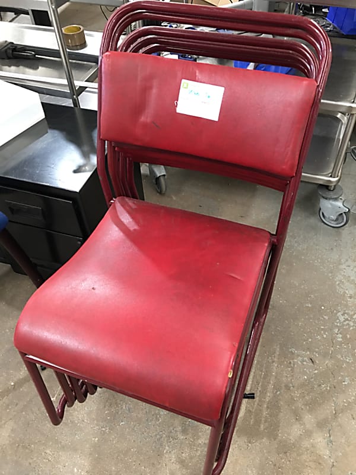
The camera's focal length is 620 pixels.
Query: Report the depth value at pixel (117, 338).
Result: Approximately 114.9 cm.
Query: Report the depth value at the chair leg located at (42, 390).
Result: Approximately 131.0 cm.
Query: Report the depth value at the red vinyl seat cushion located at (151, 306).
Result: Approximately 119.0 cm.
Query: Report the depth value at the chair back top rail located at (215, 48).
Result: Approximately 126.7 cm.
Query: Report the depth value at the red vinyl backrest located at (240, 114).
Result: Approximately 122.7 cm.
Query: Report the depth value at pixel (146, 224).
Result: Approximately 136.3 cm.
